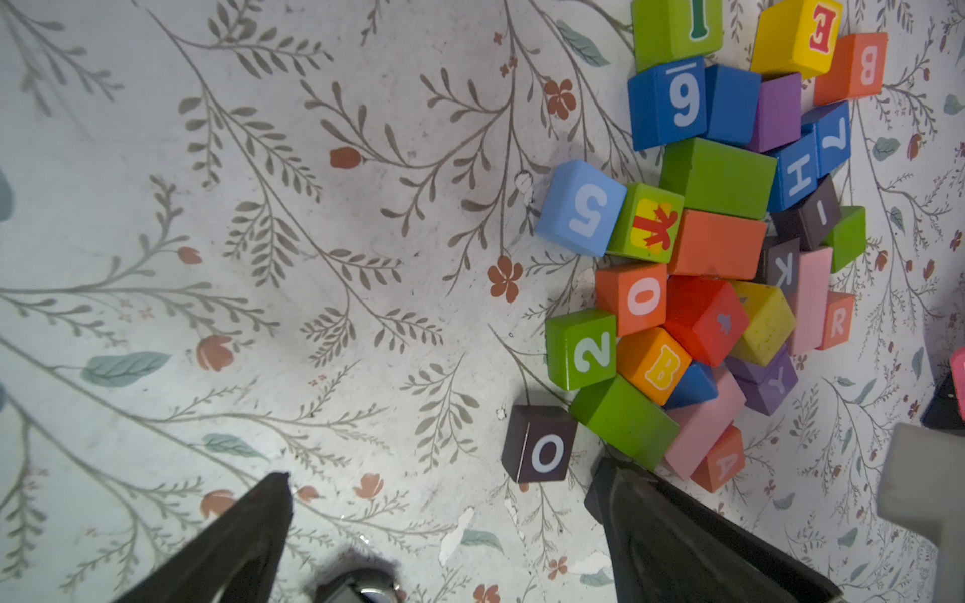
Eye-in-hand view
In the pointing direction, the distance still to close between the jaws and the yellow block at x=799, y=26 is 13 cm.
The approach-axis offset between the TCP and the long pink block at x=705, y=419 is 8 cm.
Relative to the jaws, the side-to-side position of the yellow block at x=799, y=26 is 16 cm right.
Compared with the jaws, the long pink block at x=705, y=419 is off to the right.
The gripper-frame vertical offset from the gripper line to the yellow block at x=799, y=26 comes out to 12 cm up.
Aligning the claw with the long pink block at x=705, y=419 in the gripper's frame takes 14 cm right and 5 cm down.
